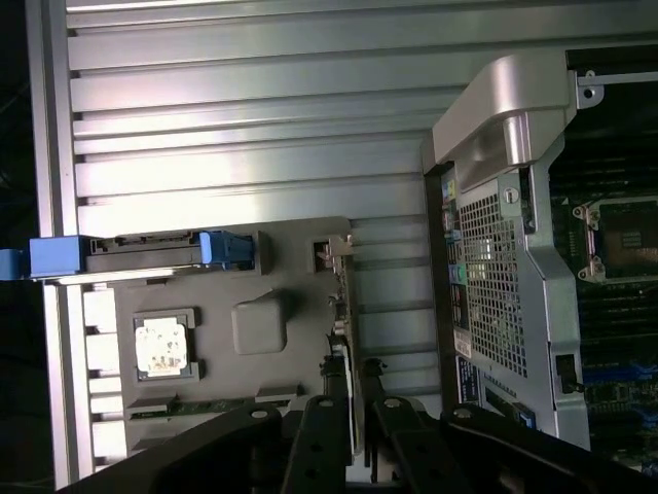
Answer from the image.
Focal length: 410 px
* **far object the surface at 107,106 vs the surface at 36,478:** the surface at 36,478
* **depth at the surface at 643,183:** 0.36 m
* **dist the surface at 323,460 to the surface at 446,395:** 0.31 m
